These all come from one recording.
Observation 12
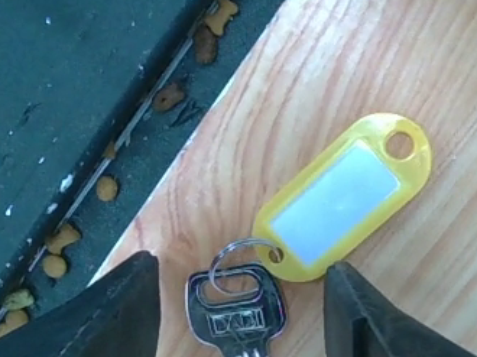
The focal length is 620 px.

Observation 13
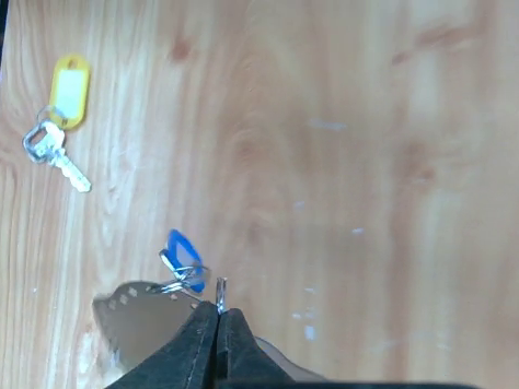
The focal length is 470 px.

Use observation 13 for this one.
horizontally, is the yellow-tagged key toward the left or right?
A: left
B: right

A: left

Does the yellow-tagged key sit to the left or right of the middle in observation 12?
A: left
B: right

B: right

